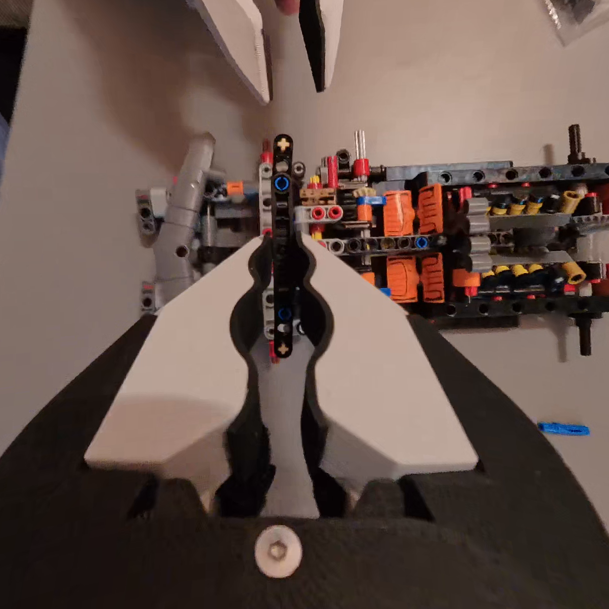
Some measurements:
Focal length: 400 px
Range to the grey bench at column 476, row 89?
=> 22.2 cm.
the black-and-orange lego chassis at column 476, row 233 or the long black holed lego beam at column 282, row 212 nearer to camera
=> The long black holed lego beam.
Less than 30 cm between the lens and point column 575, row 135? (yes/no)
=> Yes.
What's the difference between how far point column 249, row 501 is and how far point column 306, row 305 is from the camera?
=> 11.8 cm.
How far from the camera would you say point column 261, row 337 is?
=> 22.3 cm.
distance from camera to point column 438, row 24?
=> 21.9 cm.
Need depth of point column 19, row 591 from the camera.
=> 4.6 cm.
